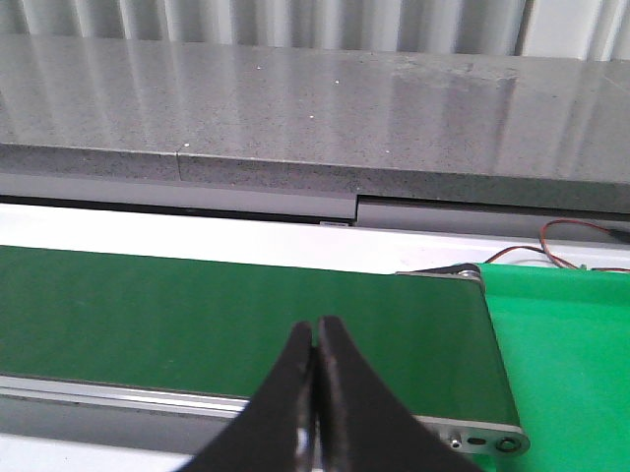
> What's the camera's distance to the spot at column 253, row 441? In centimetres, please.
6.7 cm
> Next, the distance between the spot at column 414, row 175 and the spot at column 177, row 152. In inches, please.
11.5 in
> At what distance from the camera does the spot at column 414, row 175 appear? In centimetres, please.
58.4 cm
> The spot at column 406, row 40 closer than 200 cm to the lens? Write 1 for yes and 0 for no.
1
